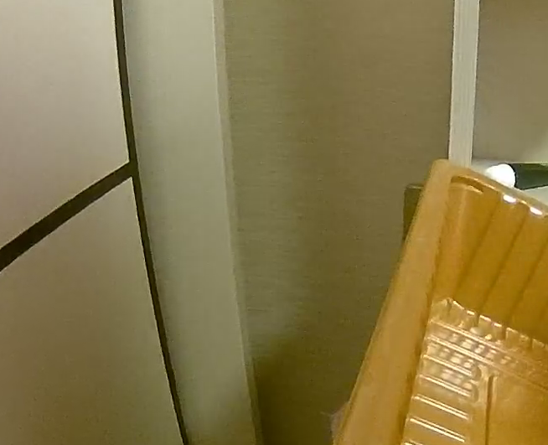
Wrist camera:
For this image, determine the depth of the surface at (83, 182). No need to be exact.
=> Looks like 0.36 metres.
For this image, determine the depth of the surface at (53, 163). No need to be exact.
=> Looks like 0.33 metres.
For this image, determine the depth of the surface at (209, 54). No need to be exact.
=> Looks like 0.39 metres.
